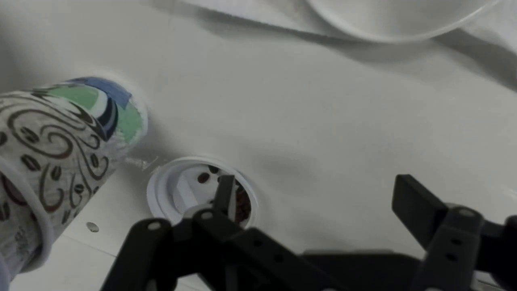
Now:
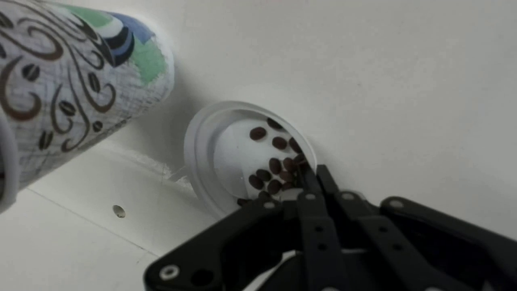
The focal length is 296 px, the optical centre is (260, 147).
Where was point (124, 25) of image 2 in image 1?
[108, 96]
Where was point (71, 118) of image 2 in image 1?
[81, 194]
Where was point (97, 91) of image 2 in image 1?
[97, 166]
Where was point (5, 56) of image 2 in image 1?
[39, 169]
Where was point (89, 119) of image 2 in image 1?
[92, 188]
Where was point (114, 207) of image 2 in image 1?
[88, 223]
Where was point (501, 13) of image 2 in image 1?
[387, 107]
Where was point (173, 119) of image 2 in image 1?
[146, 156]
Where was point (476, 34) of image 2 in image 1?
[373, 118]
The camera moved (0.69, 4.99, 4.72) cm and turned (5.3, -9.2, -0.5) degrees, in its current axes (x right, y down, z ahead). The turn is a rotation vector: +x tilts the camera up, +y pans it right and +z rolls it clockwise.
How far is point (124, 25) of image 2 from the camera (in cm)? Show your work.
Match in image 1: (108, 96)
Lens distortion: small
Corrected for the turn = (108, 96) rotated by (-5.3, 9.2, 0.5) degrees = (166, 125)
Shift in y = 125 - 25 = 100 px
Pixels from centre = 125 - 147 = -22 px
Depth = (focal length * move down - pixels from centre * move ahead) / shift = (296 * 4.99 - (-22) * 4.72) / 100 = (1477.04 - (-103.84)) / 100 = 1580.88 / 100 = 15.8 cm
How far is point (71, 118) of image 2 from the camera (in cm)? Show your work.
Match in image 1: (81, 194)
Lens distortion: small
Corrected for the turn = (81, 194) rotated by (-5.3, 9.2, 0.5) degrees = (138, 216)
Shift in y = 216 - 118 = 98 px
Pixels from centre = 216 - 147 = 69 px
Depth = (focal length * move down - pixels from centre * move ahead) / shift = (296 * 4.99 - 69 * 4.72) / 98 = (1477.04 - 325.68) / 98 = 1151.36 / 98 = 11.7 cm
